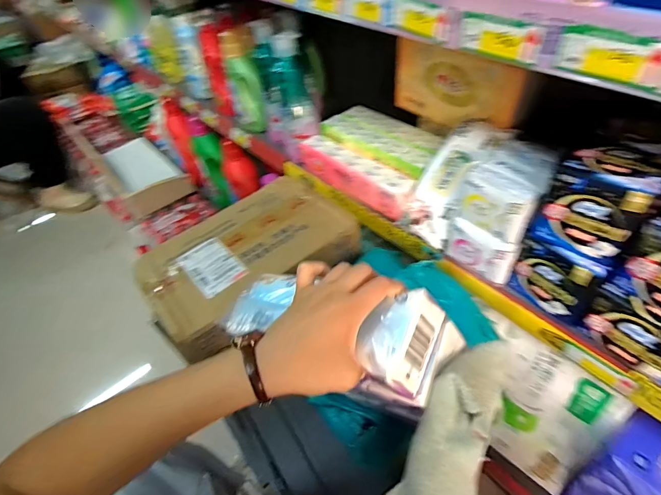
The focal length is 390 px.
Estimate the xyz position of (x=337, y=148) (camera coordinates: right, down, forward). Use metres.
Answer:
(0.014, -0.204, 0.806)

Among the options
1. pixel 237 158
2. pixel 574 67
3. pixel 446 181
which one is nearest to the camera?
pixel 574 67

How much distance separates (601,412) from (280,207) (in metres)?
0.636

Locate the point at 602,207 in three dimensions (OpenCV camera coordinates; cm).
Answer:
(30.9, -4.6, 43.8)

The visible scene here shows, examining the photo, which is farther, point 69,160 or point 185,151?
point 69,160

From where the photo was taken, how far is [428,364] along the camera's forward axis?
36.8cm

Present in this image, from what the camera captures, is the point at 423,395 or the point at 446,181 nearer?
the point at 423,395

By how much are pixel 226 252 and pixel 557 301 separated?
0.523 meters

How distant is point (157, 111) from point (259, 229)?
3.962ft

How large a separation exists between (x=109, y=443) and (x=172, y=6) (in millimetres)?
1292

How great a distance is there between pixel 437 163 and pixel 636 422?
1.614ft

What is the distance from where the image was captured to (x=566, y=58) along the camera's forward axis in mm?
355

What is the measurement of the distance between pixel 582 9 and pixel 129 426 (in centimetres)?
49.4

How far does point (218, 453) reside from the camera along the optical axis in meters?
0.742

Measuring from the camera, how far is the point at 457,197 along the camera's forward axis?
2.100ft

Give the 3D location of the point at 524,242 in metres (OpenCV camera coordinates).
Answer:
(0.277, -0.007, 0.553)

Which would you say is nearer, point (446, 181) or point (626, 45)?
point (626, 45)

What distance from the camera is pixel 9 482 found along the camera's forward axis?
0.964 feet

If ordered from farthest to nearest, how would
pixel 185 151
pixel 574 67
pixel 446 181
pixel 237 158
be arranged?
pixel 185 151
pixel 237 158
pixel 446 181
pixel 574 67

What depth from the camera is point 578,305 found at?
51.4cm

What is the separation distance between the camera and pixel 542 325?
56.3 cm

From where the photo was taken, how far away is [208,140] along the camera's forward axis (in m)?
1.337

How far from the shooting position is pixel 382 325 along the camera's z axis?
347mm
